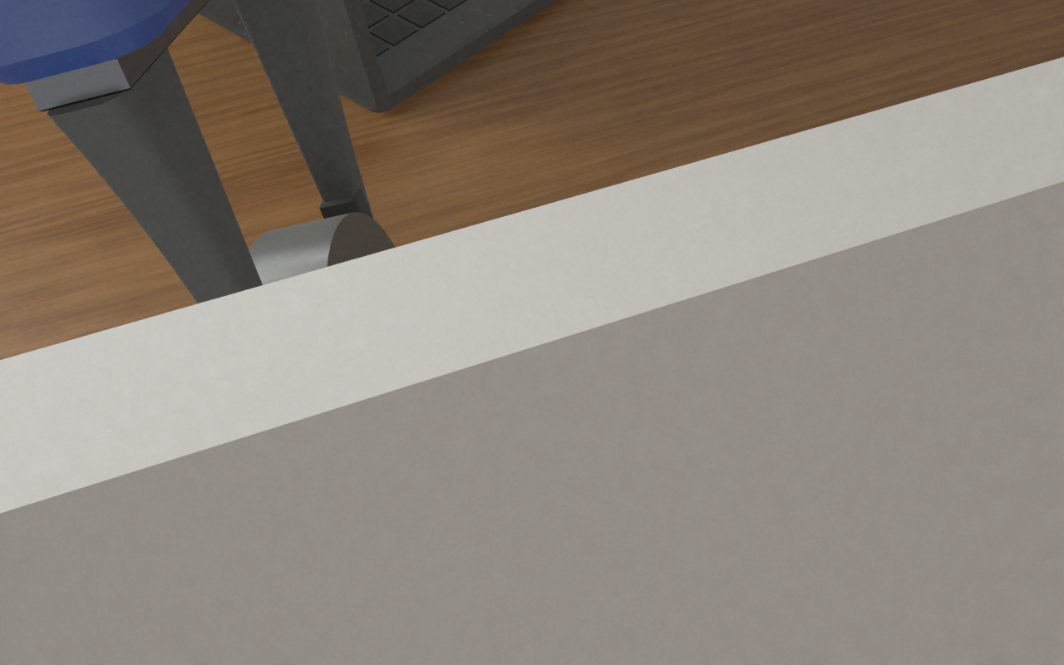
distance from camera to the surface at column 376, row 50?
728 millimeters.
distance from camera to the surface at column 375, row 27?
743 millimeters.
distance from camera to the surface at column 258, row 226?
661 millimeters.
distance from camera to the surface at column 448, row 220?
664 millimeters.
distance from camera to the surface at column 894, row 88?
729 millimeters.
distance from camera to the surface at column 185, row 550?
161 millimeters.
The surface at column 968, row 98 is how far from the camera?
192 millimeters.
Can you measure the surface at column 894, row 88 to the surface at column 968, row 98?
556 millimeters.
